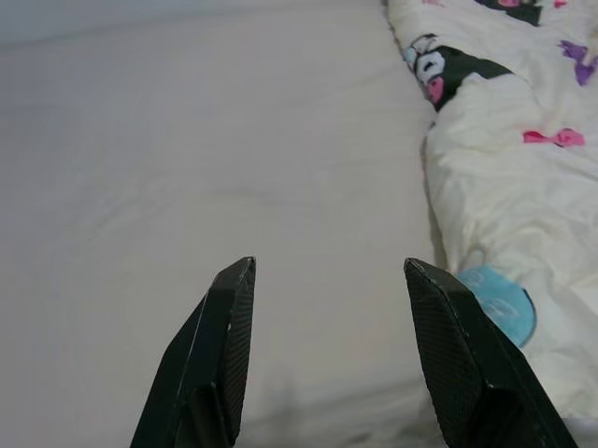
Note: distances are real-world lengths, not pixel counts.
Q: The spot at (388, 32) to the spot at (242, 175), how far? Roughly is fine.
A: approximately 19 inches
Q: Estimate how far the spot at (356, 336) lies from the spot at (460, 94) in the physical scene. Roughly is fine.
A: approximately 14 inches
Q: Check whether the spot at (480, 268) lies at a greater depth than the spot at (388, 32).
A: no
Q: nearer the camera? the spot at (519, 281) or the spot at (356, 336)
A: the spot at (519, 281)
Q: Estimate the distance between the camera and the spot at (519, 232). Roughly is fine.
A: approximately 14 inches
